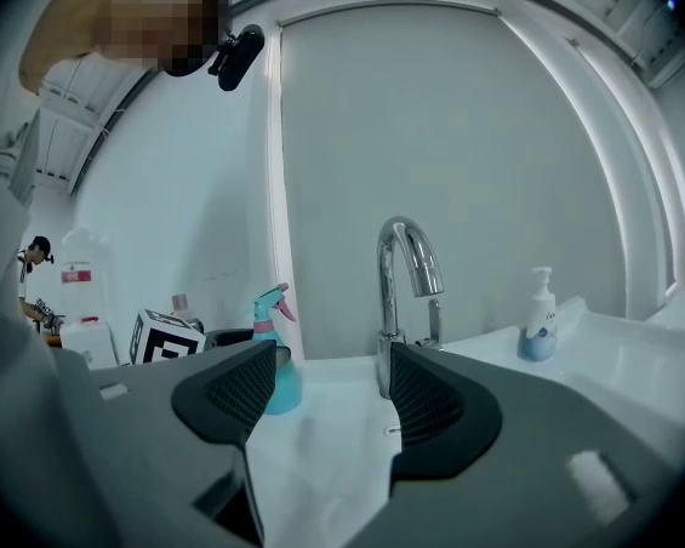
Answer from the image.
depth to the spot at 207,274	37.4 centimeters
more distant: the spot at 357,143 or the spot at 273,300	the spot at 357,143
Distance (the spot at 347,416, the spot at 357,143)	63.6 centimeters
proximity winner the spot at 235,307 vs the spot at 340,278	the spot at 235,307
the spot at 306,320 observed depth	49.0 centimeters
